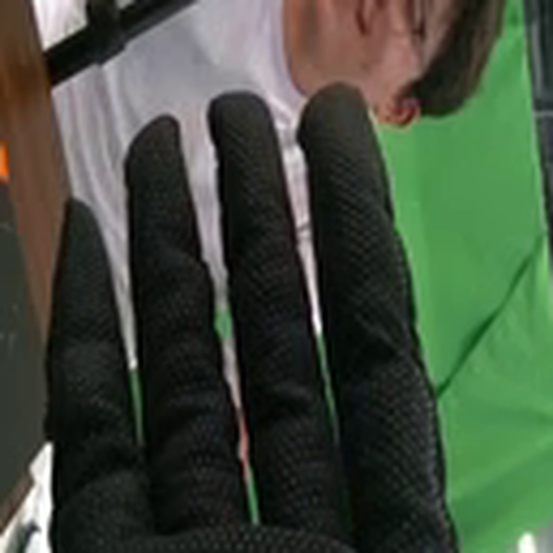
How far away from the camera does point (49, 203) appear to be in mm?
387

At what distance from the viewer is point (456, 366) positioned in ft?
4.413

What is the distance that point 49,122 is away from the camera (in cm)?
42.0

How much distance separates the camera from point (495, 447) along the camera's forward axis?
1.366m

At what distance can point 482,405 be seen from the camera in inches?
53.37

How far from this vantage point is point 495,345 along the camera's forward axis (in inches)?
52.88

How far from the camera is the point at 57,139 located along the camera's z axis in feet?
1.418

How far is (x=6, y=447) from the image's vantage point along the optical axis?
0.270 meters
